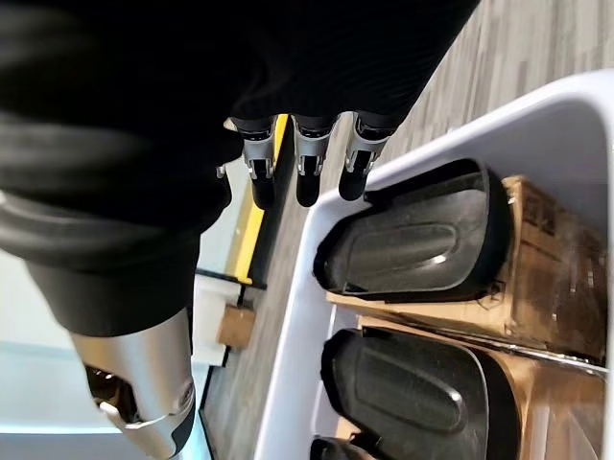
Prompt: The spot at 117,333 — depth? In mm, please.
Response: Close to 64 millimeters.

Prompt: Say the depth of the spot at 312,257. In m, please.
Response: Around 0.433 meters.

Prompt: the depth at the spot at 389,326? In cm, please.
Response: It's roughly 36.5 centimeters from the lens.

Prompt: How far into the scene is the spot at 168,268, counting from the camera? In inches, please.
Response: Maybe 2.4 inches.

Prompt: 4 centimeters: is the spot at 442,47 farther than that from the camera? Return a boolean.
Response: True

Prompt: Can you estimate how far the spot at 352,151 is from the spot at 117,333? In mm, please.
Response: Around 126 millimeters, point to point.

